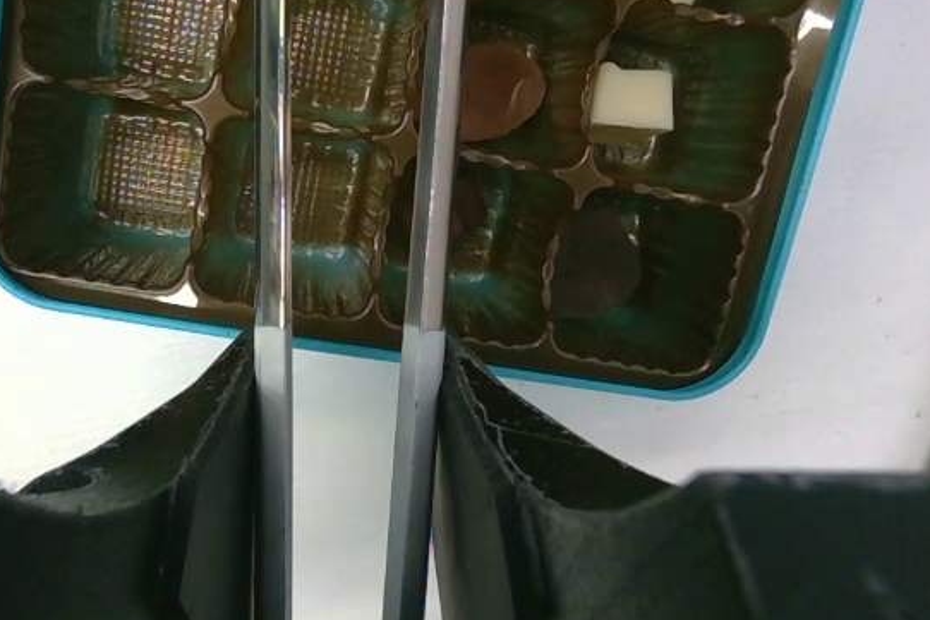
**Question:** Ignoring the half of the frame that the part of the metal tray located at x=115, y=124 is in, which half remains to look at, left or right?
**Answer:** right

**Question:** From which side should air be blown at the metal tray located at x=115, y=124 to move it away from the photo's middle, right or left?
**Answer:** right

